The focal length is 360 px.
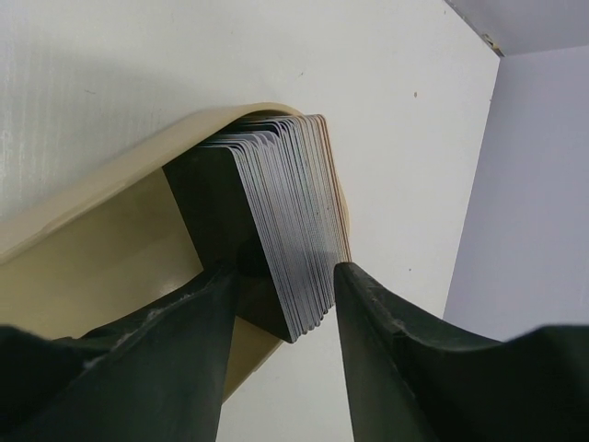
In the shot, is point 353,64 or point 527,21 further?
point 527,21

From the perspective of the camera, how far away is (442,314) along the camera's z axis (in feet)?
1.269

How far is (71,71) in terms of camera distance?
0.130 metres

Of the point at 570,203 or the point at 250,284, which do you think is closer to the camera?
the point at 250,284

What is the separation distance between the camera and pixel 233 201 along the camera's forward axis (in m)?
0.122

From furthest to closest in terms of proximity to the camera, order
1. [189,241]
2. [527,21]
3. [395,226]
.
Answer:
[527,21] → [395,226] → [189,241]

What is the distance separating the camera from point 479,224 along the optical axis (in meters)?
0.393

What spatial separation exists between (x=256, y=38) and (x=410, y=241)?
21.2 centimetres

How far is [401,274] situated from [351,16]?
0.674 ft

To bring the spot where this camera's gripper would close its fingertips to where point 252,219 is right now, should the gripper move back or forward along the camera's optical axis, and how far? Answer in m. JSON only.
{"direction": "back", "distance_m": 0.031}

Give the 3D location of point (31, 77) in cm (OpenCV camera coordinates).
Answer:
(-8.9, -4.8, 12.3)

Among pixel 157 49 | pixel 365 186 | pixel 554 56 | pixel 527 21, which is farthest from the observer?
pixel 554 56

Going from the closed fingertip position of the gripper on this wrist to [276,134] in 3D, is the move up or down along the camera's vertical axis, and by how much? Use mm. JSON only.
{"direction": "up", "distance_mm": 46}

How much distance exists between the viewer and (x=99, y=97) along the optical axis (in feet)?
0.450

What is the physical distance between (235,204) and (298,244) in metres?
0.028

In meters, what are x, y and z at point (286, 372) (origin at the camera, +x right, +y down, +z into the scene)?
(-0.004, 0.102, 0.240)

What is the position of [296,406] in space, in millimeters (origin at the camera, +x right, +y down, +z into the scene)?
(3, 133, 254)

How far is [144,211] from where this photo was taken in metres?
0.155

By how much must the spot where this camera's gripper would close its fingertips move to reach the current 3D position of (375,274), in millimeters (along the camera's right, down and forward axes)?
(69, 26, 137)

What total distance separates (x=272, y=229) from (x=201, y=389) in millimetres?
54

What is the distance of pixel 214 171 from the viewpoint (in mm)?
122

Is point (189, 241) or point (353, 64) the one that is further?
point (353, 64)

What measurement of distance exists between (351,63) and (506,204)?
0.253 m

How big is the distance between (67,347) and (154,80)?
133 mm

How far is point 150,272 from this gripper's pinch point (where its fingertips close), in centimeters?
6.3

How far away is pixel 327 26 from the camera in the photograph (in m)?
0.205

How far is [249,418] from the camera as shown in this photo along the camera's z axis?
0.226 m
